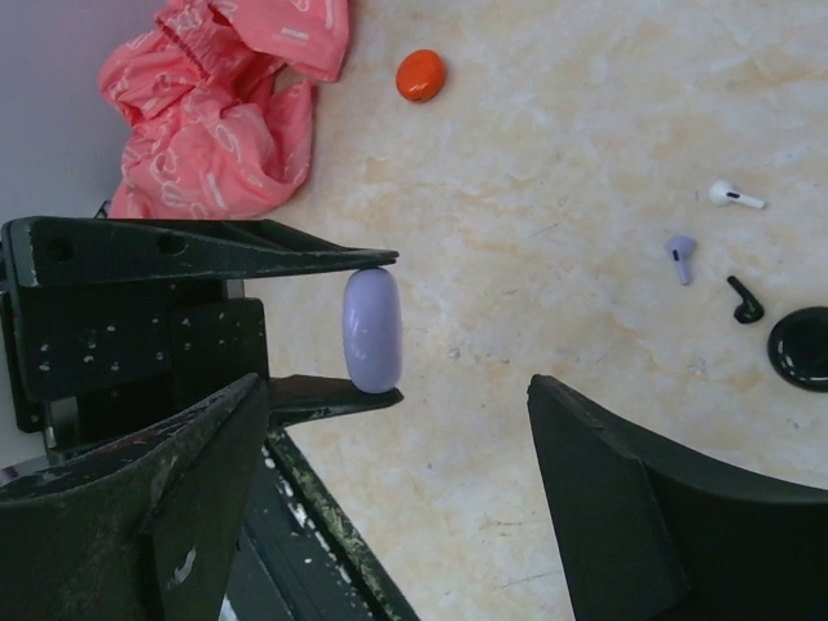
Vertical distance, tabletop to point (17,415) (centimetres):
28.3
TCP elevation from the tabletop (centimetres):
23.9
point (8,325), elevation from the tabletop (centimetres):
29.1
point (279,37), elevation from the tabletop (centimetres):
6.1
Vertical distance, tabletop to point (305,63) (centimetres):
3.8
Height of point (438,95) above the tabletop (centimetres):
0.0
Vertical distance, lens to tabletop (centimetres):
36.7
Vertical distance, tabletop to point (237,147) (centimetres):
7.9
